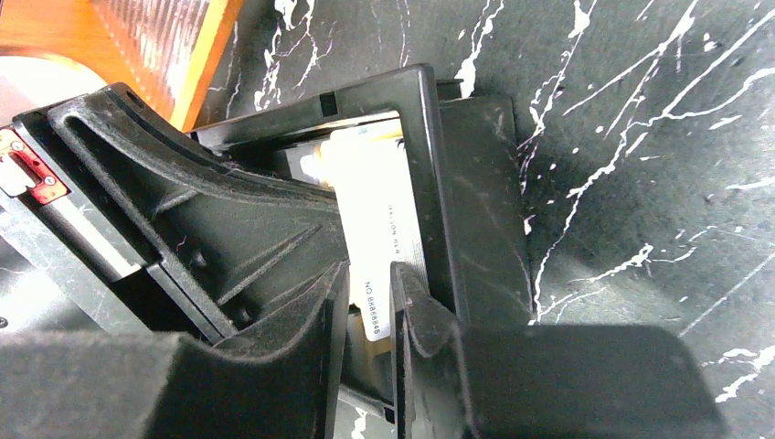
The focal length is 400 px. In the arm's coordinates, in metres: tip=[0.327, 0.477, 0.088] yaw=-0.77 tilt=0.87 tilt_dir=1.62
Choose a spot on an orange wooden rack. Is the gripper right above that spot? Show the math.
Orange wooden rack: pixel (137, 37)
Going straight down, the gripper lands at: (373, 267)
Error right in the picture ~ -0.297 m
Error up in the picture ~ 0.109 m
Picture right, in the arm's axes = (cos(yaw), sin(yaw)) = (cos(-0.77), sin(-0.77)) = (0.718, -0.696)
Picture up, in the arm's axes = (-sin(yaw), cos(yaw)) = (0.696, 0.718)
Move = error right * picture right + error up * picture up = -0.297 * (0.718, -0.696) + 0.109 * (0.696, 0.718) = (-0.137, 0.285) m
New position = tip + move = (0.327, 0.477) + (-0.137, 0.285) = (0.190, 0.762) m
Distance to move = sqrt((-0.137)**2 + 0.285**2) = 0.316 m
Lined up (within 0.02 m)? 0.316 >= 0.02, so no
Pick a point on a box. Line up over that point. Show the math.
Box: pixel (429, 165)
Going straight down, the gripper lands at: (373, 267)
Error right in the picture ~ 0.036 m
Error up in the picture ~ 0.046 m
Picture right, in the arm's axes = (cos(yaw), sin(yaw)) = (cos(-0.77), sin(-0.77)) = (0.718, -0.696)
Picture up, in the arm's axes = (-sin(yaw), cos(yaw)) = (0.696, 0.718)
Move = error right * picture right + error up * picture up = 0.036 * (0.718, -0.696) + 0.046 * (0.696, 0.718) = (0.058, 0.008) m
New position = tip + move = (0.327, 0.477) + (0.058, 0.008) = (0.385, 0.485) m
Distance to move = sqrt(0.058**2 + 0.008**2) = 0.059 m
Already lined up (within 0.02 m)? 0.059 >= 0.02, so no
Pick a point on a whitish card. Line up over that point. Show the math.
Whitish card: pixel (379, 201)
Going straight down, the gripper lands at: (373, 267)
Error right in the picture ~ 0.002 m
Error up in the picture ~ 0.025 m
Picture right, in the arm's axes = (cos(yaw), sin(yaw)) = (cos(-0.77), sin(-0.77)) = (0.718, -0.696)
Picture up, in the arm's axes = (-sin(yaw), cos(yaw)) = (0.696, 0.718)
Move = error right * picture right + error up * picture up = 0.002 * (0.718, -0.696) + 0.025 * (0.696, 0.718) = (0.019, 0.017) m
New position = tip + move = (0.327, 0.477) + (0.019, 0.017) = (0.346, 0.494) m
Distance to move = sqrt(0.019**2 + 0.017**2) = 0.025 m
Already lined up (within 0.02 m)? 0.025 >= 0.02, so no
